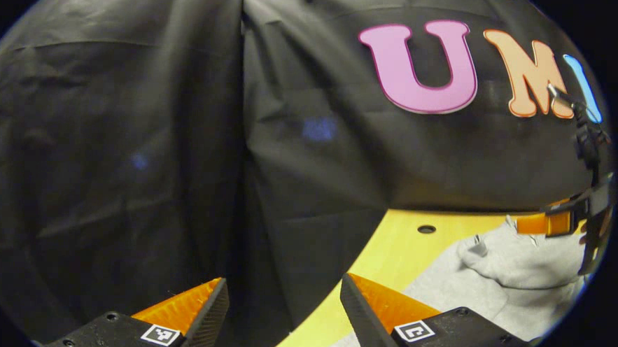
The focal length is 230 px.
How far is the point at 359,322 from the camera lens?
0.311 ft

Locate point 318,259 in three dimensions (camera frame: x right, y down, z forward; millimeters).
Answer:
(38, 341, 729)

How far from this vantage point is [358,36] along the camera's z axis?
0.536 meters

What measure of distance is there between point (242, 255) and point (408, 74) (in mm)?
779

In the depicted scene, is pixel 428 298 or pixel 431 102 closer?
pixel 428 298

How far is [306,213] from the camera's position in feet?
2.293

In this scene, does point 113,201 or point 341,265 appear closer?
point 113,201

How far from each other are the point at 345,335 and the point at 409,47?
2.439 feet

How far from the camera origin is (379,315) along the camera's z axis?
87 mm

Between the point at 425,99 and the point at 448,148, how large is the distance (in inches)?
6.38

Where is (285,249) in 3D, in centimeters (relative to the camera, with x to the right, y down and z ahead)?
(-7.6, 30.3, 74.3)

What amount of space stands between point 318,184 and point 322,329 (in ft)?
1.556

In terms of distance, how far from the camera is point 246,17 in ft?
1.905

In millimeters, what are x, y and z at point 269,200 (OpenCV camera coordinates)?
(-128, 99, 711)

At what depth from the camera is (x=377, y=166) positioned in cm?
64.3

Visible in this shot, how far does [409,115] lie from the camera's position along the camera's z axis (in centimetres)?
55.8

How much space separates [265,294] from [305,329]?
54.2 cm

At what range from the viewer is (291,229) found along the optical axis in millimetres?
721

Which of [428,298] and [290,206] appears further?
[290,206]

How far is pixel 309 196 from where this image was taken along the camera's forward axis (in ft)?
2.253

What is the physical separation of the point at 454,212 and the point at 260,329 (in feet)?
2.794

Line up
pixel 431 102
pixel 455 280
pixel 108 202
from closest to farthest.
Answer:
pixel 108 202 < pixel 455 280 < pixel 431 102

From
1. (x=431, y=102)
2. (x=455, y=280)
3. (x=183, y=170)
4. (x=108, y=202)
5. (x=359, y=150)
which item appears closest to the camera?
(x=108, y=202)
